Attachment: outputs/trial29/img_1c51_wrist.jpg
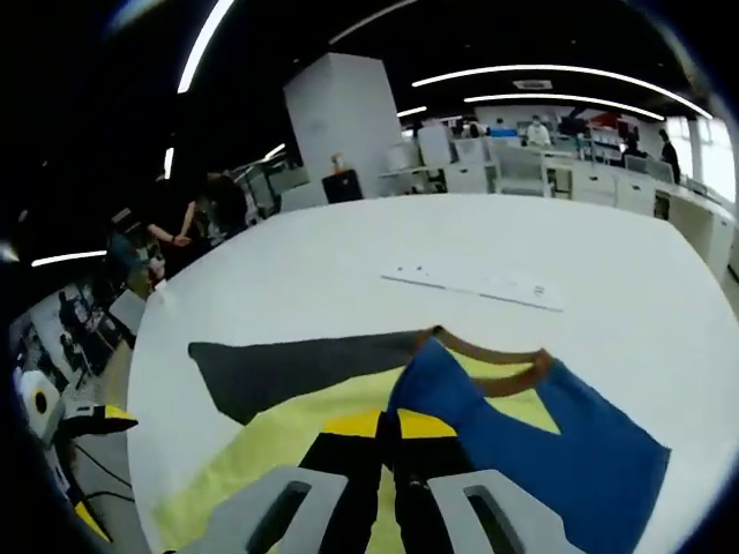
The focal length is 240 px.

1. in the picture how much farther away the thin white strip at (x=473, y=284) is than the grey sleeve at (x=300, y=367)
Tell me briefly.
Looks like 6.6 cm.
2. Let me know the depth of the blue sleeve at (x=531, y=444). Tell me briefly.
I'd estimate 12.9 cm.
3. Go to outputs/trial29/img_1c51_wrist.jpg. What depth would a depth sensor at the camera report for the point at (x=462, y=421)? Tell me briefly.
That's 16.3 cm.
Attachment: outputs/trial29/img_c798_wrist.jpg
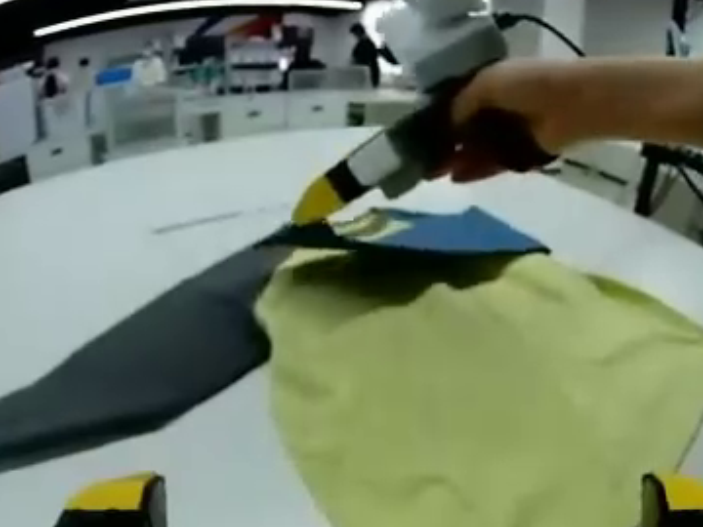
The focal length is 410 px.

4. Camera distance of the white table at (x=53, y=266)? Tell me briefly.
Close to 41.2 cm.
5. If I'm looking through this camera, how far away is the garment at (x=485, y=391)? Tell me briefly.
That's 24.2 cm.
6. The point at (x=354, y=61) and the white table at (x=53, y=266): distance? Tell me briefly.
roughly 486.1 cm
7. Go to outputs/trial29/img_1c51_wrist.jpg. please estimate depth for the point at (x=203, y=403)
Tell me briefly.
That's 25.3 cm.
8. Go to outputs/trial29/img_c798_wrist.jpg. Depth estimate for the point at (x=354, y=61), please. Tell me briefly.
Its depth is about 460.4 cm.
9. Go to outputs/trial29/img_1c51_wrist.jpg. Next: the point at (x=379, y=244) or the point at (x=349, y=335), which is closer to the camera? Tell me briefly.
The closer one is the point at (x=349, y=335).
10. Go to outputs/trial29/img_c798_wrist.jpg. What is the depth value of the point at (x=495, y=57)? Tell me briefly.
Estimated at 22.3 cm.
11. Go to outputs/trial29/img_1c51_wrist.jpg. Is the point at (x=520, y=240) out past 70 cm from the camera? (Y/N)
N.
